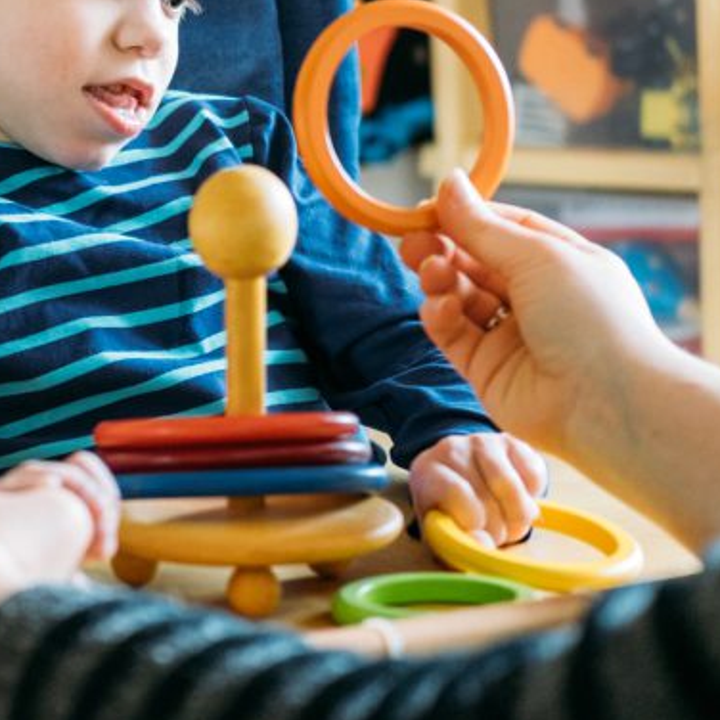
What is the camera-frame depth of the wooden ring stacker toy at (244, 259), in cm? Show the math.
Edge pixels: (249, 166), (249, 617)
Physical size across the view ≈ 18.6 cm
Size in pixels = 617 − 166 = 451 px
Focal length ≈ 2100 px
Depth = focal length × physical size / size in pixels = 2100 × 18.6 / 451 = 86.6 cm
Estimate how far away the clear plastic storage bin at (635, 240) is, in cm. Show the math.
Edge pixels: (503, 185), (702, 344)
Physical size across the view ≈ 30.2 cm
Size in pixels = √((702 − 503)² + (344 − 185)²) = 255 px
Depth = focal length × physical size / size in pixels = 2100 × 30.2 / 255 = 248.7 cm
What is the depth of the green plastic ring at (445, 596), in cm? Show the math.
Edge pixels: (330, 612), (526, 587)
Physical size across the view ≈ 8.3 cm
Size in pixels = √((526 − 330)² + (612 − 587)²) = 198 px
Depth = focal length × physical size / size in pixels = 2100 × 8.3 / 198 = 88.0 cm
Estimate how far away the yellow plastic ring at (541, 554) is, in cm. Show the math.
Edge pixels: (427, 546), (641, 546)
Physical size across the view ≈ 9.5 cm
Size in pixels = 641 − 427 = 214 px
Depth = focal length × physical size / size in pixels = 2100 × 9.5 / 214 = 93.2 cm
